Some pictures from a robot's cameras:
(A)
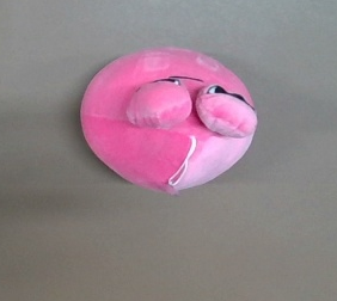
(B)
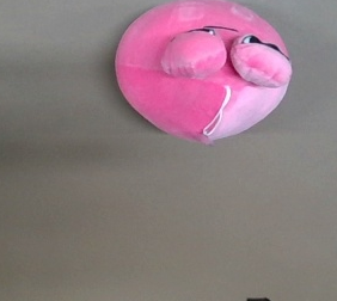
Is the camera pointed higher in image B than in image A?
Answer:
no
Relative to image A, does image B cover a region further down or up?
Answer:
down
